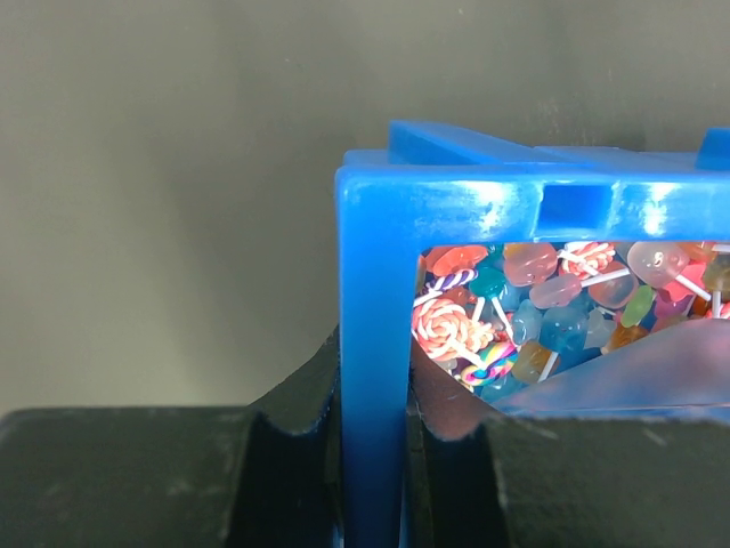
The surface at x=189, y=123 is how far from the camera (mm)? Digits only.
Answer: 213
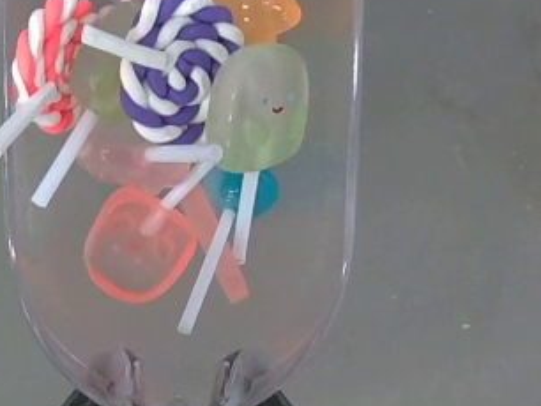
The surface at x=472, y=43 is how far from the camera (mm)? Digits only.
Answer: 252
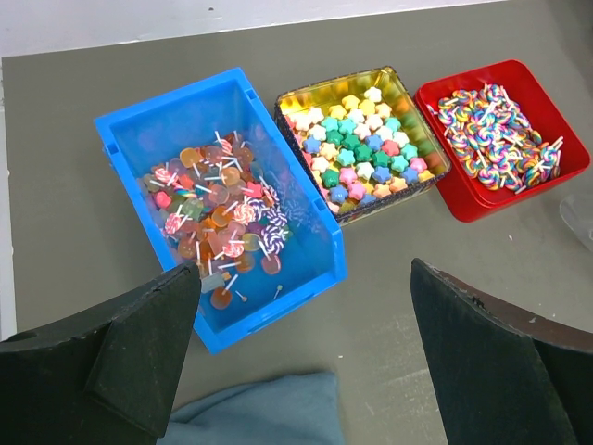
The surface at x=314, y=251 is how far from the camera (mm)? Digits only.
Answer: 388
